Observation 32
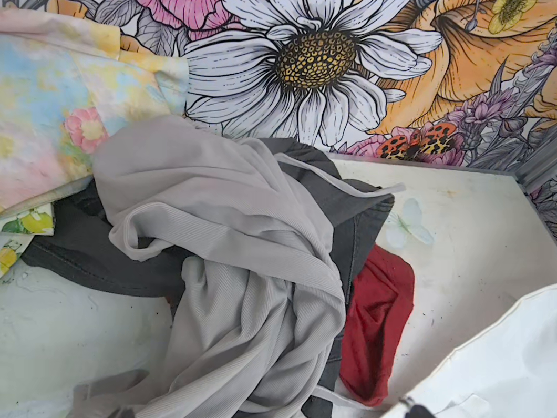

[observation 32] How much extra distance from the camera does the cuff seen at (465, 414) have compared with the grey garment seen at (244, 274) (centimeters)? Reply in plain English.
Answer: My estimate is 10.8 cm.
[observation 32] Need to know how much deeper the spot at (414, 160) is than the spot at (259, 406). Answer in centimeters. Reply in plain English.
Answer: Close to 40.6 cm.
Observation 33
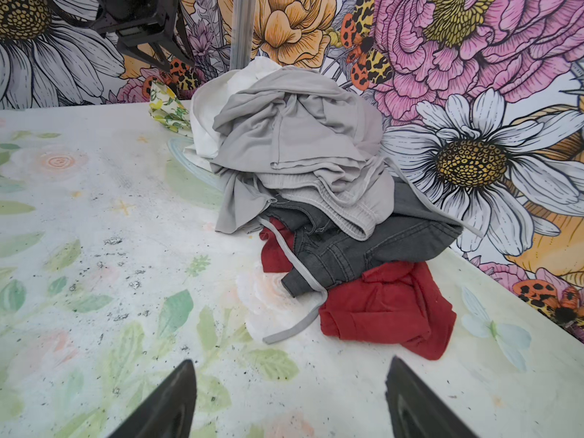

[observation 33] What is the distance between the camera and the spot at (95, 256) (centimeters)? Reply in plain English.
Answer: Depth: 28.0 cm.
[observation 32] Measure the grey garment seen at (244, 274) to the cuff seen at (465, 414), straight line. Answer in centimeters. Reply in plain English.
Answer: Close to 29.4 cm.
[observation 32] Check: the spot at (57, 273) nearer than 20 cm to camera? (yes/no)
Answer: no
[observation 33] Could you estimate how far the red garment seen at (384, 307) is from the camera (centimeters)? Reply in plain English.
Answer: 28.4 cm or so.
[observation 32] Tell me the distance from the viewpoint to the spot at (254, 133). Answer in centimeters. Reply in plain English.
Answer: It's about 54.1 cm away.
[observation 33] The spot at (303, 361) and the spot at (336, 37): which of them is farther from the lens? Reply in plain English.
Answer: The spot at (336, 37), it's more distant.
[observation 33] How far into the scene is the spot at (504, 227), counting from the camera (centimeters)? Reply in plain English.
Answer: Depth: 42.5 cm.
